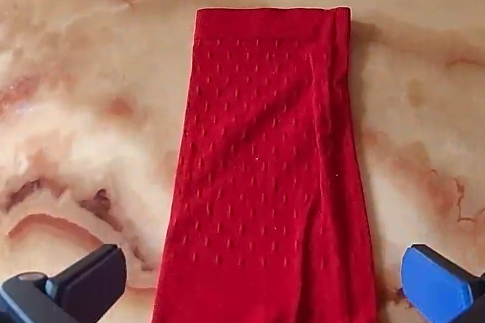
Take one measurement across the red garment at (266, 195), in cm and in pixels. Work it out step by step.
Real size ≈ 10.8 cm
Edges: (173, 197), (362, 194)
Size in the image = √((362 − 173)² + (197 − 194)²) = 189 px
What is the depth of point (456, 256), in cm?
23.9
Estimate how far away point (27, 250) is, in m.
0.26
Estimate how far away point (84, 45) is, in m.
0.31
